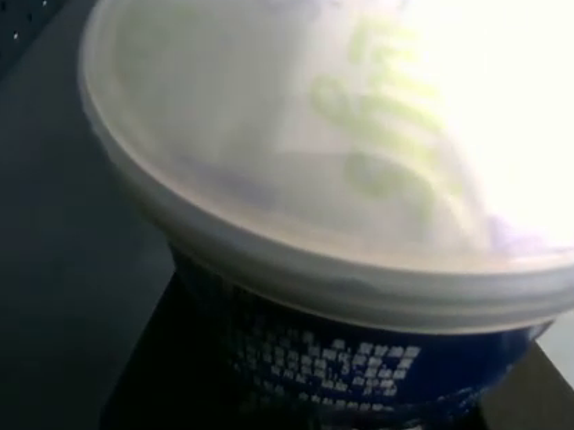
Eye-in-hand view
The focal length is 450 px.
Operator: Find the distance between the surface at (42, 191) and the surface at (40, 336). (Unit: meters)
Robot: About 0.100 m
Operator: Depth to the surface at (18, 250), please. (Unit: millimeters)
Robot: About 266 mm
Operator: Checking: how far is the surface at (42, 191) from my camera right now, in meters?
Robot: About 0.293 m
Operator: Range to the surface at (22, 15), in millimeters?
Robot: About 371 mm
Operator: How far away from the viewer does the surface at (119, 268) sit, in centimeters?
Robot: About 26.5 cm
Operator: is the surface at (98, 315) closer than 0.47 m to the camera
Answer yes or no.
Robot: Yes
